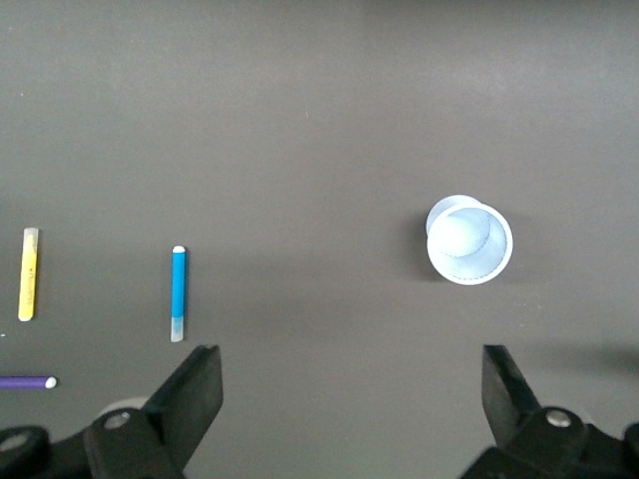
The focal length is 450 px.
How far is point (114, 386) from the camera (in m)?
0.641
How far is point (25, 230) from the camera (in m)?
0.605
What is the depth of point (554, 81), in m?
0.541
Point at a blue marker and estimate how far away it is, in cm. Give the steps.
Position in the image: (180, 291)
Opposite edges: (177, 341), (179, 246)
Size in pixels = sqrt((179 - 177)^2 + (341 - 246)^2) = 95 px
Actual size ≈ 13.6 cm
Distance from the camera = focal length * actual size / size in pixels = 450 * 13.6 / 95 = 64.4 cm
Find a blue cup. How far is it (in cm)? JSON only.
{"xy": [468, 240], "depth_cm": 57.4}
